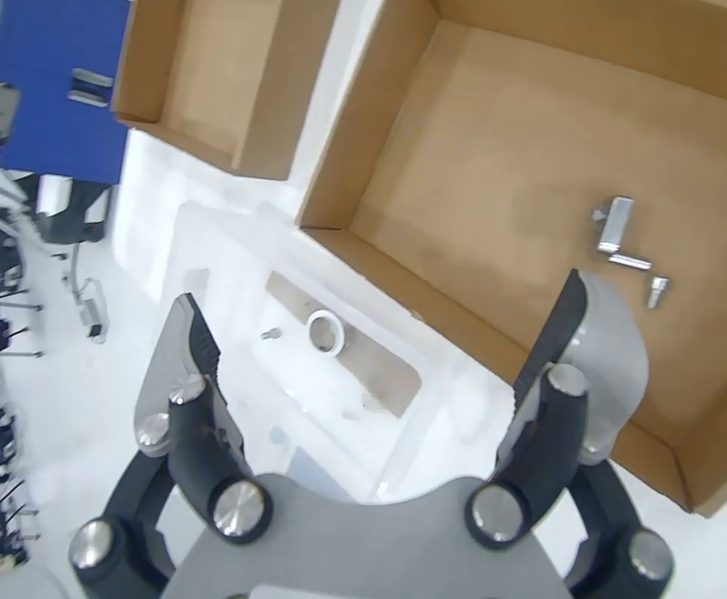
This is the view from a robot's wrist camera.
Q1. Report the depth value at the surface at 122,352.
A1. 225.0 centimeters.

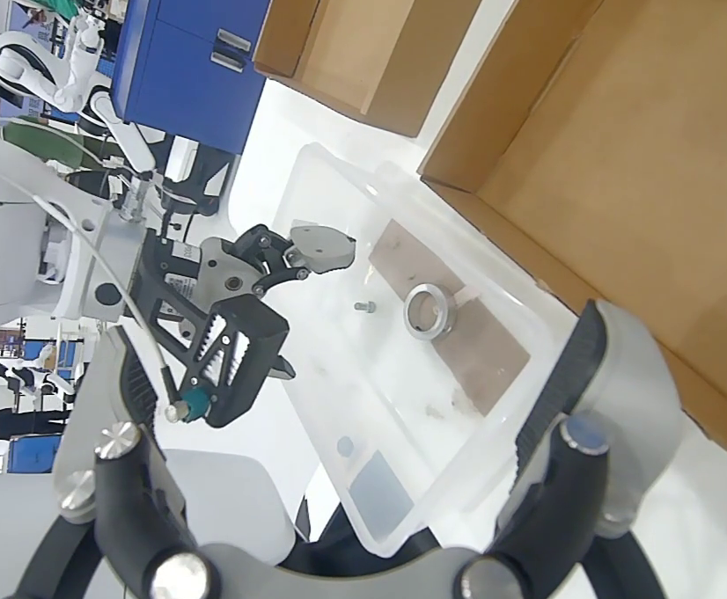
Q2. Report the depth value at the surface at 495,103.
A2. 30.5 centimeters.

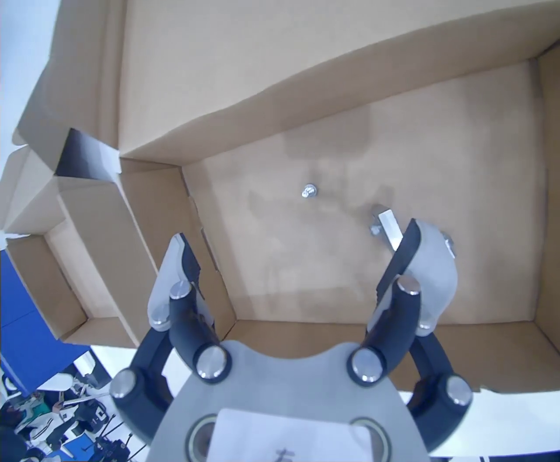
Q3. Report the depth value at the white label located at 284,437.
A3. 4.2 centimeters.

